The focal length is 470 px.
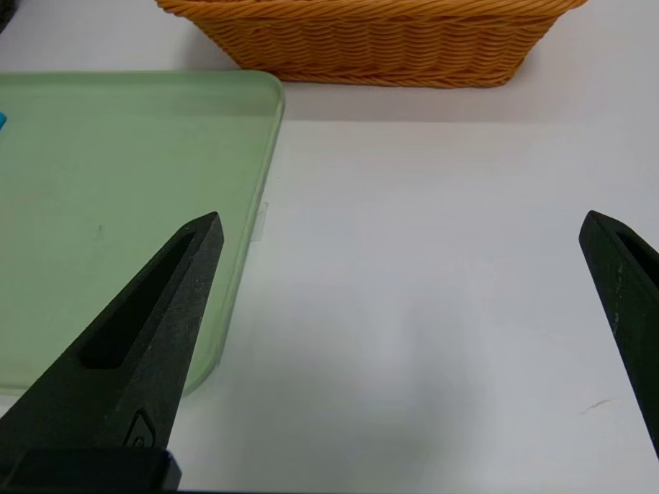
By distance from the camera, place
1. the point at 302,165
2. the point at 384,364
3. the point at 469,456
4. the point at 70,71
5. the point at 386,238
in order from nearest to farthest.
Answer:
the point at 469,456
the point at 384,364
the point at 386,238
the point at 302,165
the point at 70,71

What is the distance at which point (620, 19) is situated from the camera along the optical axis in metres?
0.401

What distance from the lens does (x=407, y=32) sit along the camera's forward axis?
12.45 inches

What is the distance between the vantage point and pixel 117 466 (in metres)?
0.062

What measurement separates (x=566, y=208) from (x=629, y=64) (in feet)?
0.569

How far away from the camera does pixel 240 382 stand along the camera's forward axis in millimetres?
248

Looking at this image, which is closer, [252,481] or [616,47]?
[252,481]

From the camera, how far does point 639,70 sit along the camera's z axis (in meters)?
0.362

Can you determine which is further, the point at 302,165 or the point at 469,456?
the point at 302,165

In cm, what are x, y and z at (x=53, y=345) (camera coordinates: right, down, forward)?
(-15.5, 5.6, 27.3)

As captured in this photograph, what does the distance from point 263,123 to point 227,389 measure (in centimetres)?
20.5

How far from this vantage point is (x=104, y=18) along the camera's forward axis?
0.486m

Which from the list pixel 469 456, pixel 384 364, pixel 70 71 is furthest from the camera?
pixel 70 71

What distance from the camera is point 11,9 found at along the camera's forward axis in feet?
1.651

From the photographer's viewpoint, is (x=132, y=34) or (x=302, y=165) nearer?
(x=302, y=165)

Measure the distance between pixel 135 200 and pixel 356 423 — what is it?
0.215m

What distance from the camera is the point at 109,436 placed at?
7.0cm

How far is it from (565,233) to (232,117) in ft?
0.841

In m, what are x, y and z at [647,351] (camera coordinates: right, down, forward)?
(0.064, 0.021, 0.090)

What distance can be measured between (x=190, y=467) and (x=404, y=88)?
305 millimetres

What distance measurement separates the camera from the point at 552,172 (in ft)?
1.017

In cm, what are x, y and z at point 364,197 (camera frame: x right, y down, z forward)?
(2.4, -3.3, 31.3)

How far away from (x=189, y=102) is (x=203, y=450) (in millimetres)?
271
